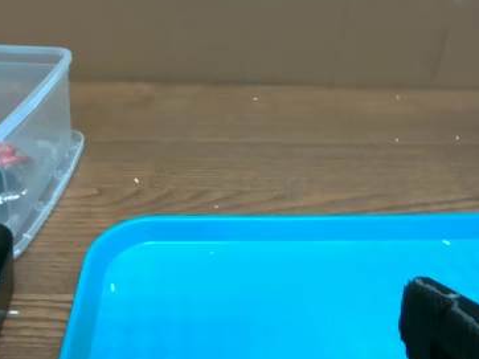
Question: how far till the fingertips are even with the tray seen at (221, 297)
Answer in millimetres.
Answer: The tray seen at (221, 297) is 146 mm ahead.

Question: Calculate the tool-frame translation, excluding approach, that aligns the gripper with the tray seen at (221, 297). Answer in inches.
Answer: You'd move 0.6 in right and 6.0 in down.

